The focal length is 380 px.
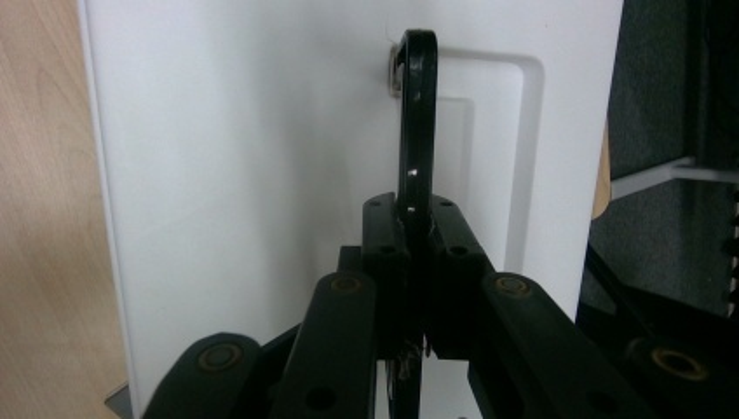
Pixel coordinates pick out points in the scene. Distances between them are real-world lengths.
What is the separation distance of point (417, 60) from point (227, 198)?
0.13m

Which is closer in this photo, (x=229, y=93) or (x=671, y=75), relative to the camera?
(x=229, y=93)

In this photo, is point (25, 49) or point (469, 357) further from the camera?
point (25, 49)

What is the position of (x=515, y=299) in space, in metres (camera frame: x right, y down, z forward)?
(0.027, 0.017, 0.069)

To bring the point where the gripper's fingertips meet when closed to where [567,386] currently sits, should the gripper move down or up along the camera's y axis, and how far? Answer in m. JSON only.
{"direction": "down", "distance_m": 0.017}

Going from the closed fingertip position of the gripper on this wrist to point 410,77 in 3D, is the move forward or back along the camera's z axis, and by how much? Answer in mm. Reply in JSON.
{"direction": "back", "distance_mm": 29}

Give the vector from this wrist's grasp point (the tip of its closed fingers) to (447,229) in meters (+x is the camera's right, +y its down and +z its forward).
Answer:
(0.009, -0.002, -0.023)

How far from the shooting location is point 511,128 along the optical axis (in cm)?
21.0

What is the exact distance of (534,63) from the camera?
20.1cm

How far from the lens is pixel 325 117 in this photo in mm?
184

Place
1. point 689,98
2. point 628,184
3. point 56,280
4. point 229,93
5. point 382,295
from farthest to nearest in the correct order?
point 689,98, point 628,184, point 56,280, point 229,93, point 382,295

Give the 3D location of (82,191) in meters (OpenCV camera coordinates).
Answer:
(-0.178, -0.011, 0.234)

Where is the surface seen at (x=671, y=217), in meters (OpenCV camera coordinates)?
(1.237, 0.034, 1.534)

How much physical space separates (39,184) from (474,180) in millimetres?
257

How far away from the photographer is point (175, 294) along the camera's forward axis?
0.621 ft

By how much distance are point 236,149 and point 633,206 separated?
64.57 inches

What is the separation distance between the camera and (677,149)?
1.46 meters

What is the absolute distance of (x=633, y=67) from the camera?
50.37 inches

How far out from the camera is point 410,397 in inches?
3.49

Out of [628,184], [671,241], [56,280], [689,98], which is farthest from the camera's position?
[671,241]

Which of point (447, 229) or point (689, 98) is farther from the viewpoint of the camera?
point (689, 98)

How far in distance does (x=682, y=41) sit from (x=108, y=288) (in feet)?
5.97

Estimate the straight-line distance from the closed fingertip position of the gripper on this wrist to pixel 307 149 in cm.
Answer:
9.1

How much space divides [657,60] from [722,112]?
1.348 feet

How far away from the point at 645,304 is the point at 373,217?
145.3 cm

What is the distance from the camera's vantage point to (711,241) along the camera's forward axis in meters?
1.69

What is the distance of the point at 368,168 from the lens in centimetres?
19.4
